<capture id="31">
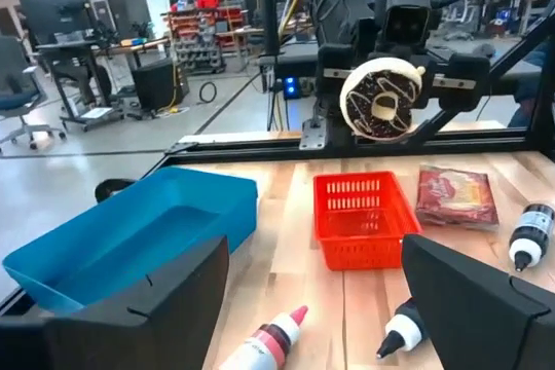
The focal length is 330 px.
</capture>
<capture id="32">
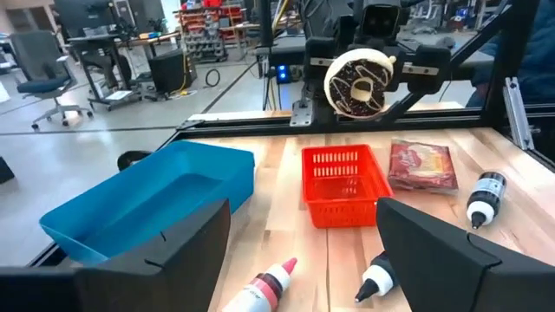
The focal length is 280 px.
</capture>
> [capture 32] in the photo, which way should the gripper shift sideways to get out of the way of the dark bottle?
left
